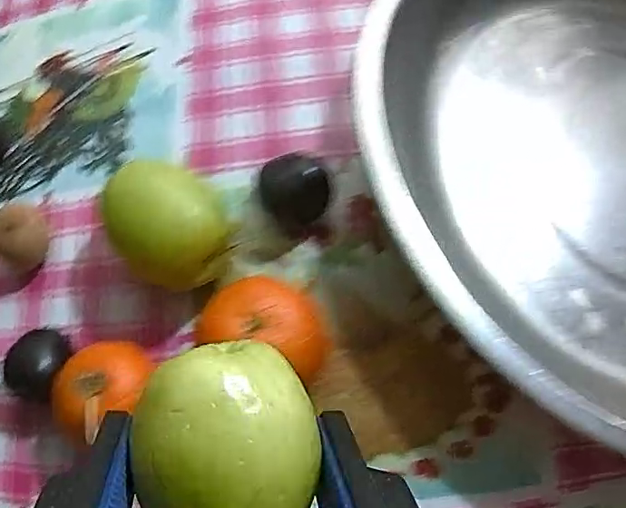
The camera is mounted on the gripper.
I'd like the distance from the camera to the green apple near [226, 463]. (Unit: m) Tell me briefly.
0.092m from the camera.

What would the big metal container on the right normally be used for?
It is normally used for holding, mixing or washing food and other things.

What's the depth of the steel basin near [621, 169] in this frame in m? Tell me briefly.
About 0.195m from the camera.

Has the dark plum near [293, 190] got more than 0.1m of space between it and the camera?
Yes.

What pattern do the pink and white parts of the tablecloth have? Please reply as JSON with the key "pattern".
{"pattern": "checked"}

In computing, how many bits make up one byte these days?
Eight bits

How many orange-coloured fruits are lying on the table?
Two

